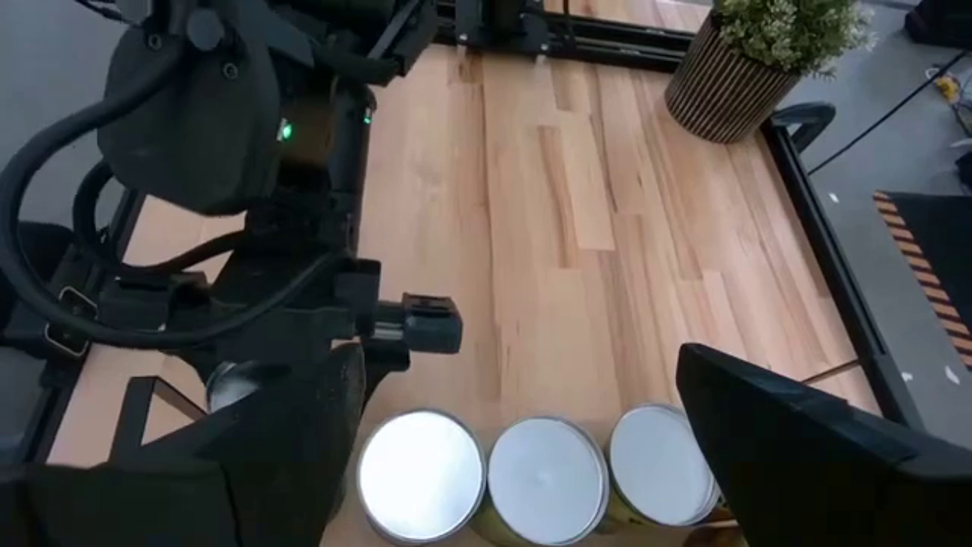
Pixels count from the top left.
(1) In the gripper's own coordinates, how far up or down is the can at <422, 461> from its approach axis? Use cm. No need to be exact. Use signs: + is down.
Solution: 13
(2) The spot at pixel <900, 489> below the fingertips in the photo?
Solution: Yes
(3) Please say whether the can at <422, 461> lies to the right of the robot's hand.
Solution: No
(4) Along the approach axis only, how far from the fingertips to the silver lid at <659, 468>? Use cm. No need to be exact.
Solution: 13
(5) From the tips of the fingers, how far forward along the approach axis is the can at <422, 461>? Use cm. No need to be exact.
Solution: 11
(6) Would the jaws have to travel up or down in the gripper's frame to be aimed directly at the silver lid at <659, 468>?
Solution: down
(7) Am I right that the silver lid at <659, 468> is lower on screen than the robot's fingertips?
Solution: Yes
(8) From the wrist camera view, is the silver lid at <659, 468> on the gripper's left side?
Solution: No
